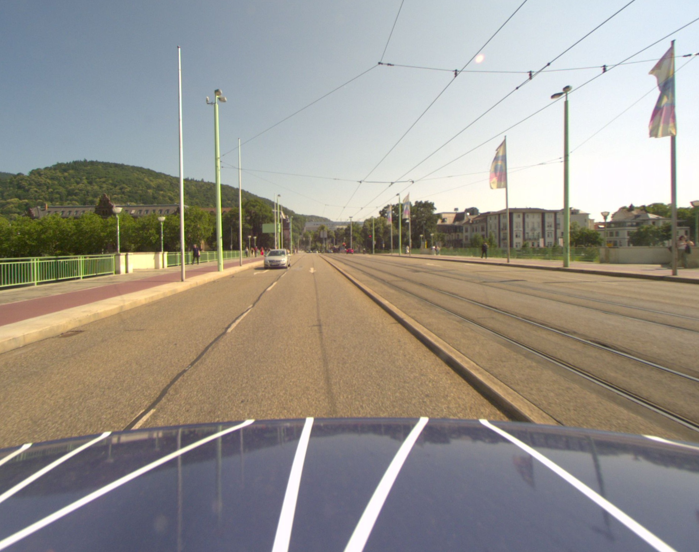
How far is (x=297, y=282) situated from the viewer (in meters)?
15.6

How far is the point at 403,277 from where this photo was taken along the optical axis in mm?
16473

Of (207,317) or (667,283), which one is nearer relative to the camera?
(207,317)

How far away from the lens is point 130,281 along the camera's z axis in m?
14.1

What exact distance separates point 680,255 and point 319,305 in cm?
2048

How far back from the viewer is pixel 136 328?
695cm

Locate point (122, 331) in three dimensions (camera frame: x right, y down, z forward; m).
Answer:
(-4.85, 1.19, 6.73)

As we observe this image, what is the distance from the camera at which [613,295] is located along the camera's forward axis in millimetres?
12081

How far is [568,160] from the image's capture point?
21.4m

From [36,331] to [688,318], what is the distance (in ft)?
42.1

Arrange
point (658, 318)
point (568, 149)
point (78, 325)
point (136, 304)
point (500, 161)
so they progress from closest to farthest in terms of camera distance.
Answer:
point (78, 325), point (658, 318), point (136, 304), point (568, 149), point (500, 161)

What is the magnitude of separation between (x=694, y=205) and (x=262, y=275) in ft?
75.9

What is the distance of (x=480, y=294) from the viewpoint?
36.4 feet

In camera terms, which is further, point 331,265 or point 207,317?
point 331,265

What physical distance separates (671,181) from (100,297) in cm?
2259

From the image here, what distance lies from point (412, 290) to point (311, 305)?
428 cm

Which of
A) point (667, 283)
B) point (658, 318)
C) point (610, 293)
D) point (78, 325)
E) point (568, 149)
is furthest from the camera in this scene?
point (568, 149)

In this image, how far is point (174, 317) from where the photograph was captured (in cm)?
806

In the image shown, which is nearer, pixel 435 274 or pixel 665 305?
pixel 665 305

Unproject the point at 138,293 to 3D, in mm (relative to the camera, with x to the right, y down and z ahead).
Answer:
(-7273, 603, 10819)

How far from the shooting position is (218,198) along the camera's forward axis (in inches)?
749

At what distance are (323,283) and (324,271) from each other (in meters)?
7.06

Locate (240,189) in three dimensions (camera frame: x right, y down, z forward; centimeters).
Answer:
(-861, -671, 2494)
